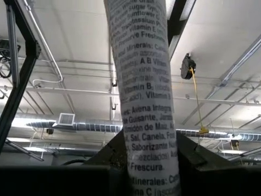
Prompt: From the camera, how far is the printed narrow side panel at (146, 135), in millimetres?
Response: 59 mm

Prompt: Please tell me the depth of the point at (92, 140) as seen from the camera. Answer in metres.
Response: 4.834 m

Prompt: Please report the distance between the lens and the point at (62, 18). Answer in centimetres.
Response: 218.6 cm

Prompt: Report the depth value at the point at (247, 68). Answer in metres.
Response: 2.735 m

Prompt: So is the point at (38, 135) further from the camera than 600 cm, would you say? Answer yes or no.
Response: No

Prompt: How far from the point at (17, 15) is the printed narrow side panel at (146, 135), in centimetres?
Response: 80.1 cm

